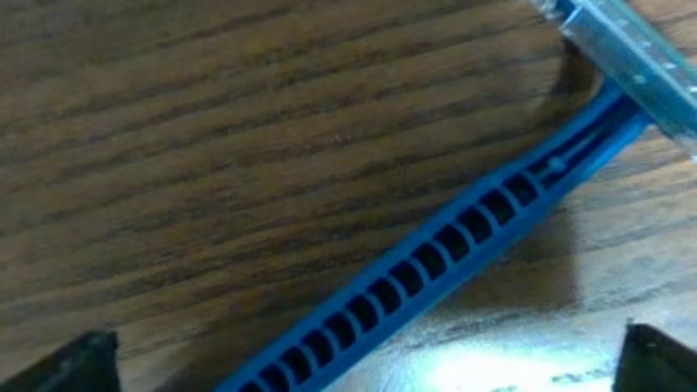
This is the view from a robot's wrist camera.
I'd like the distance from the camera to the surface at (x=623, y=46).
90 mm

Find the depth of the surface at (x=208, y=145).
104 mm

Can you tell how far the surface at (x=86, y=233) is from the camera?
107 mm

How far off is the surface at (x=623, y=46) from the surface at (x=86, y=233)?
92 mm

